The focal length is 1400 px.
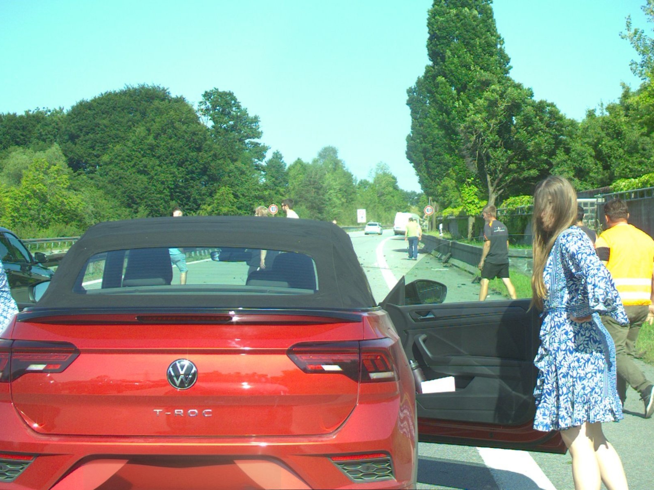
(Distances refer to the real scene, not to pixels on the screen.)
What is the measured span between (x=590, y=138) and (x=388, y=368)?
45.9m

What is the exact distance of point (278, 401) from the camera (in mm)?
5096

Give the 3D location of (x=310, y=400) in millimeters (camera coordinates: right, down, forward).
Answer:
(-62, 565, 5111)

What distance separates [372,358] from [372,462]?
0.38m

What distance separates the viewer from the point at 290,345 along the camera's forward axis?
511 centimetres

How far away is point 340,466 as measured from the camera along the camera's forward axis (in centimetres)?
505

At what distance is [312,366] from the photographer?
513 cm

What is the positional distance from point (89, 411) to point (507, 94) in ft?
154

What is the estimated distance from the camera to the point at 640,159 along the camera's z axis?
44257 mm

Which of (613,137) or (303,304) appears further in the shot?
(613,137)

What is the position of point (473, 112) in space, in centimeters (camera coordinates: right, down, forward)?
(646, -579, 6166)

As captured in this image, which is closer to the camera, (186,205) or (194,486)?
(194,486)

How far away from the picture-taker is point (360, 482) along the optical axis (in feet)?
16.6

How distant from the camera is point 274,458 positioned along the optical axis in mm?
5574

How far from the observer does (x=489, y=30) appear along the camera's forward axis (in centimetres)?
6194

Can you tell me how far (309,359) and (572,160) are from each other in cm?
4655

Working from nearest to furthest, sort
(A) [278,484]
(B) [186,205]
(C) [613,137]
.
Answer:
1. (A) [278,484]
2. (B) [186,205]
3. (C) [613,137]

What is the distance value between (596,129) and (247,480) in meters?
46.8

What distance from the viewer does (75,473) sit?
5.01 metres

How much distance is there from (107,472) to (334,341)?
95 cm

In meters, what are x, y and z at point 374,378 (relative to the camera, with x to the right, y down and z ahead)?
(0.18, 0.49, 5.19)

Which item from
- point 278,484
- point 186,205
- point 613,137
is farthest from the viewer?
point 613,137
